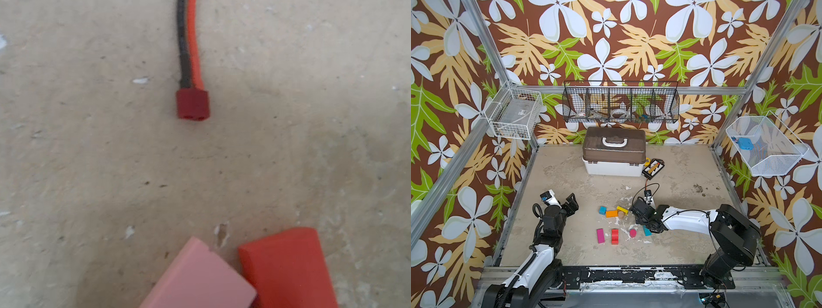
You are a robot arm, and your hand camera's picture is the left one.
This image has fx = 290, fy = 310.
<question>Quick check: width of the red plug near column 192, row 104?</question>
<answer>1.3 cm, roughly.</answer>
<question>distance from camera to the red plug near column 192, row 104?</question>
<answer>Estimated at 12.0 cm.</answer>
